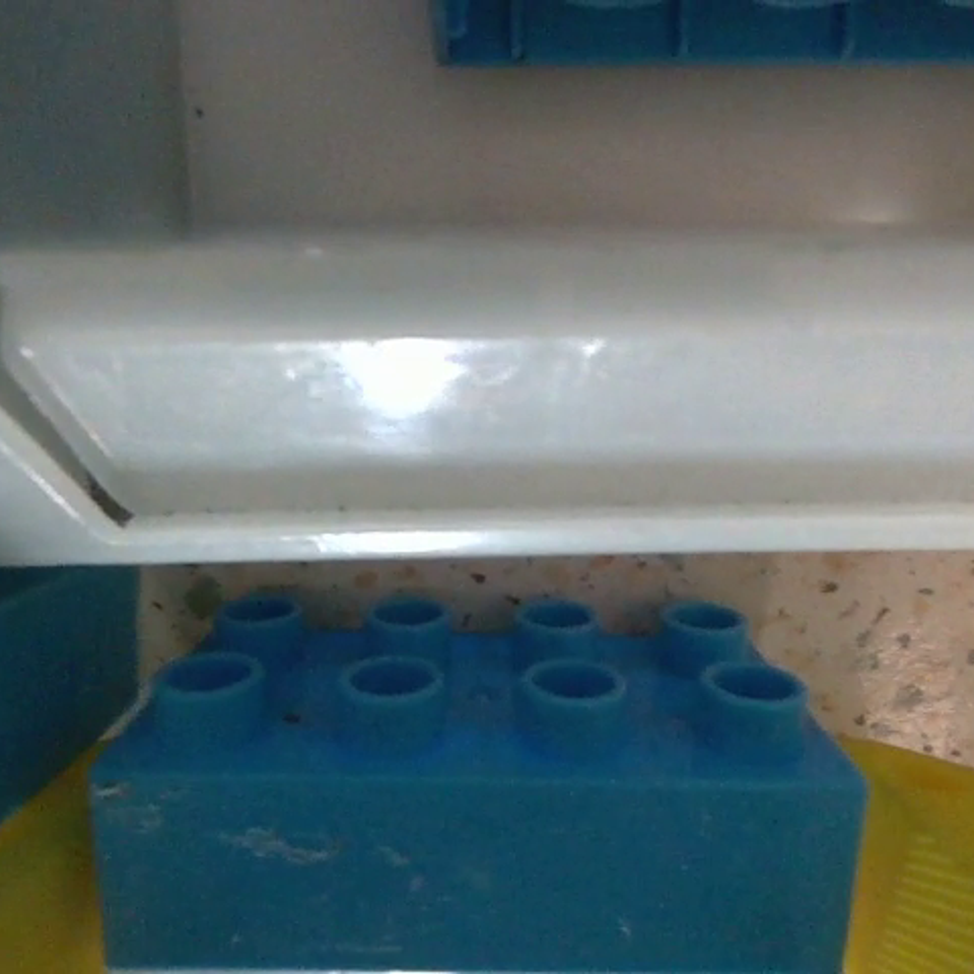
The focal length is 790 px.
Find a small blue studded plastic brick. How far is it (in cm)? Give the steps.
Pixel: (554, 792)
Endpoints: (92, 783), (863, 787)
Apparent span = √((863 - 92)² + (787 - 783)²) = 771 px
Physical span ≈ 6.3 cm
Distance from the camera = focal length × physical span / apparent span = 790 × 6.3 / 771 = 6.5 cm
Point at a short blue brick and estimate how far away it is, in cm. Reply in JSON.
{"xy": [477, 31], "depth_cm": 7.5}
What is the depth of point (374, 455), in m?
0.051
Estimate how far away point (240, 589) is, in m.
0.092
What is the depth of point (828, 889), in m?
0.066
